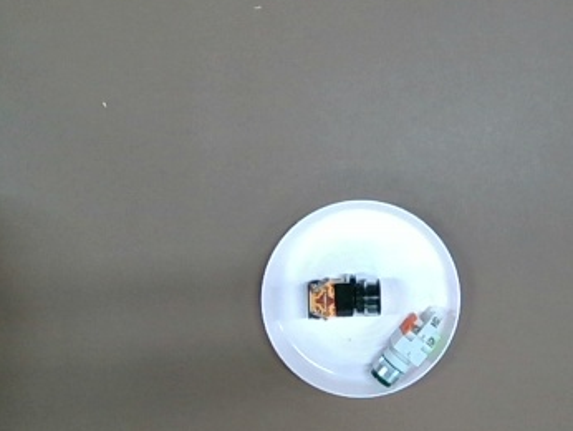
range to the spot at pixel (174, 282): 0.622 m
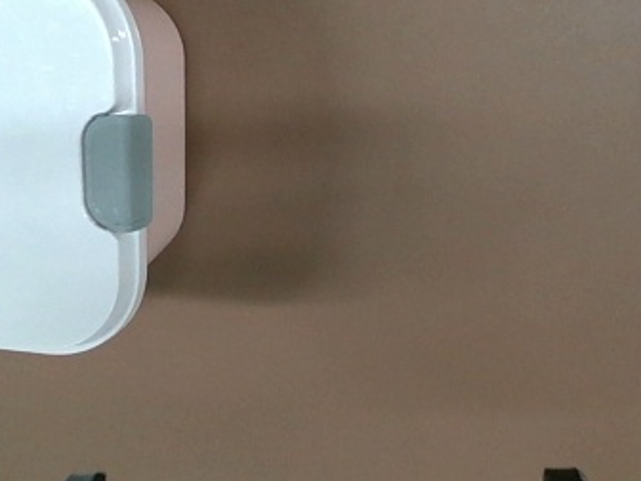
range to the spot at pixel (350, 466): 0.618 m
